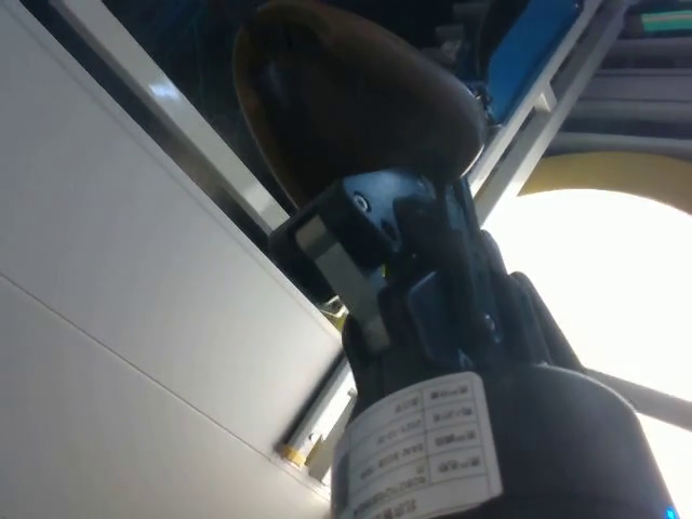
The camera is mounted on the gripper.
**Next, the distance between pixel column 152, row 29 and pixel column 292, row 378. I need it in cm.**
~153.6 cm

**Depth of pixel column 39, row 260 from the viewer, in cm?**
~136.2 cm

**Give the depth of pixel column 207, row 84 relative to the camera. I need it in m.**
~2.791 m

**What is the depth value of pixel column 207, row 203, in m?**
~1.603 m

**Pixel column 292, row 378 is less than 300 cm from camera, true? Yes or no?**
yes

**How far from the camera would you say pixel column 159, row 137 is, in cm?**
~211.4 cm

